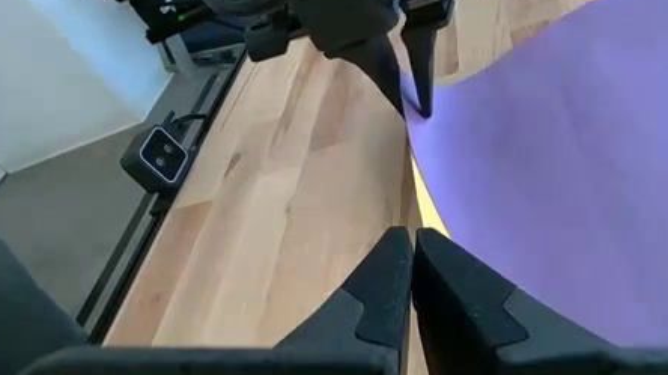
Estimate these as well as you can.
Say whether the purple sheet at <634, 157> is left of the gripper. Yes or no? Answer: No
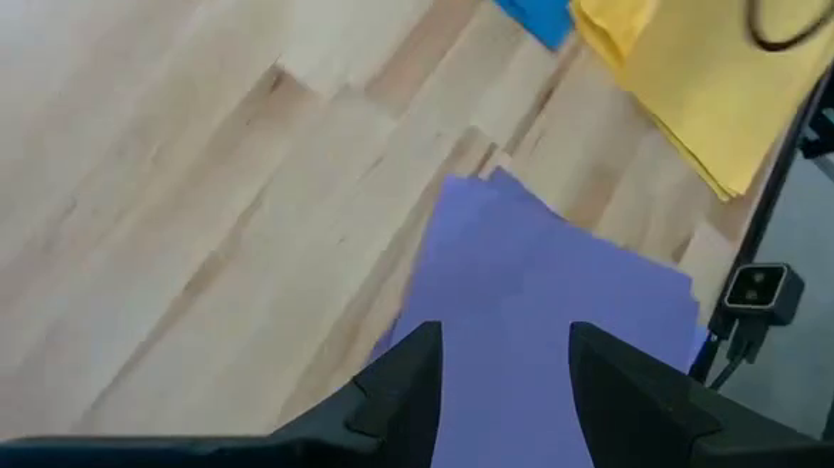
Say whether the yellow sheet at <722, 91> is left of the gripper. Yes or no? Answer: No
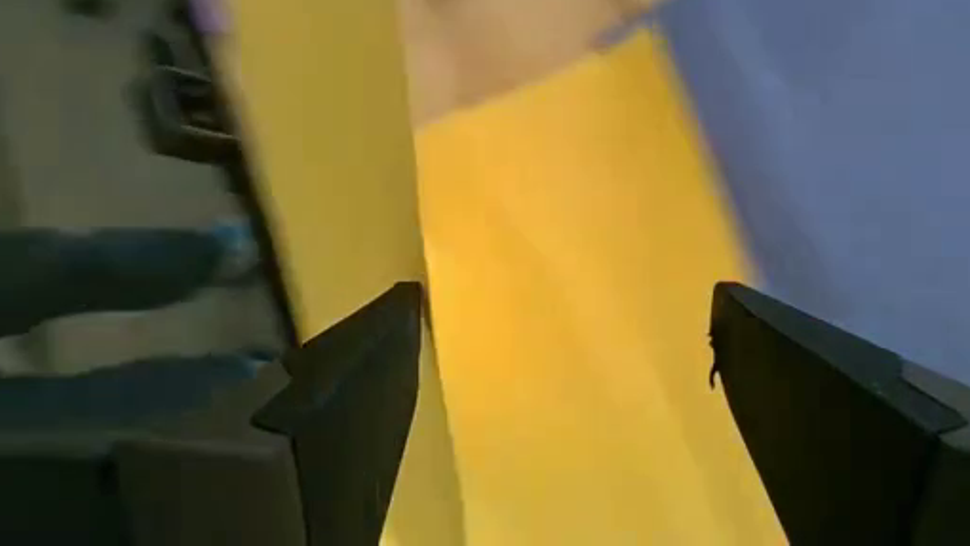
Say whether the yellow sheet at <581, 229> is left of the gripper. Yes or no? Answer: No
